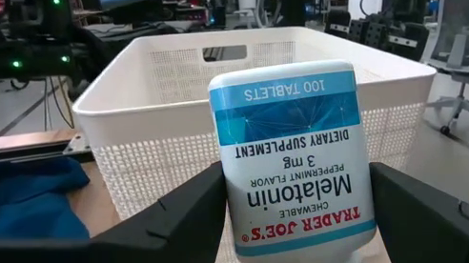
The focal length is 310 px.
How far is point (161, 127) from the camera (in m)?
0.214
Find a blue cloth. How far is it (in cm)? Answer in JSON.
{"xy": [16, 201], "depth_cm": 40.0}
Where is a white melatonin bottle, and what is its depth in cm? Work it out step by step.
Pixel: (285, 106)
Opposite edges: (228, 191), (368, 168)
Size in the image = sqrt((368 - 228)**2 + (191 - 168)**2) = 142 px
Real size ~ 4.5 cm
Depth = focal length * real size / size in the image = 310 * 4.5 / 142 = 9.8 cm
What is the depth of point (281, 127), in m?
0.094
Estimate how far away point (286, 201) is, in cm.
9.2
